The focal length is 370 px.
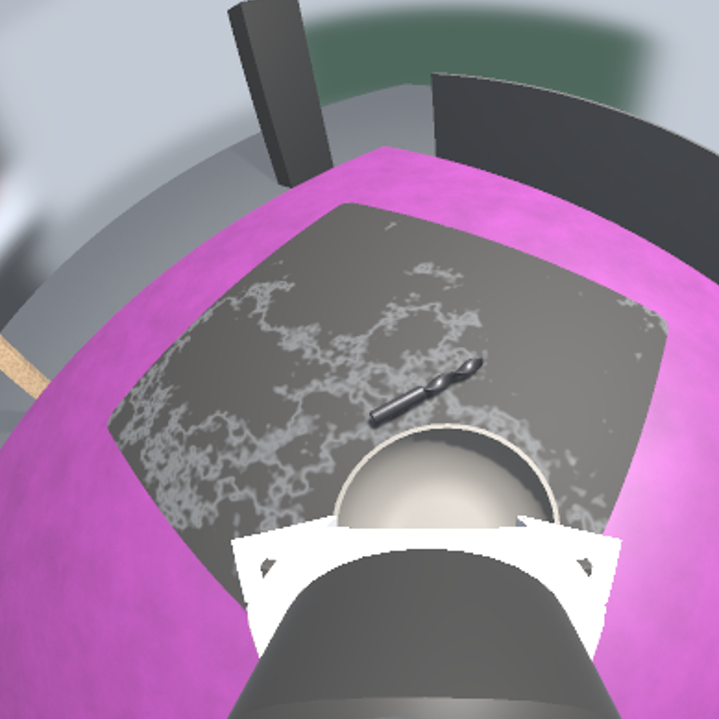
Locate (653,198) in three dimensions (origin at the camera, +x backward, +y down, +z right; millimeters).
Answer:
(-404, -278, 439)

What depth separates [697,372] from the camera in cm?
22.3

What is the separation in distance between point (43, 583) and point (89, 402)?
0.688ft

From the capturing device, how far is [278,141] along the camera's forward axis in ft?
6.960

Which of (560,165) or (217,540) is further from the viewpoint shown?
(560,165)

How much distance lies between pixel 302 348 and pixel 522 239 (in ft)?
0.862

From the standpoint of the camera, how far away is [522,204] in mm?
413

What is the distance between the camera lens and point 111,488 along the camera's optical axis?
0.273 m

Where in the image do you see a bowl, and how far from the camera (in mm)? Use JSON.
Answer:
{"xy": [444, 483], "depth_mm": 216}

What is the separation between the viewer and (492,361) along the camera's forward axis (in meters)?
0.271

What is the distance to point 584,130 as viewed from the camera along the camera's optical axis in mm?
430

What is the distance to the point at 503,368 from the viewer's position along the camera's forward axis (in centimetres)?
26.5

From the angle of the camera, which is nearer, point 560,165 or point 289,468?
point 289,468

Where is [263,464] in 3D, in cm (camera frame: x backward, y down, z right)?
(-25.6, 7.5, -7.3)

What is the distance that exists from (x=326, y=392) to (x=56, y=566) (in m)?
0.331

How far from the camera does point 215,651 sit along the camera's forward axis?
176 mm

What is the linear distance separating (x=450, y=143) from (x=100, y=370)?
73.8cm

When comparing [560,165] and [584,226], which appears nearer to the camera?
[584,226]
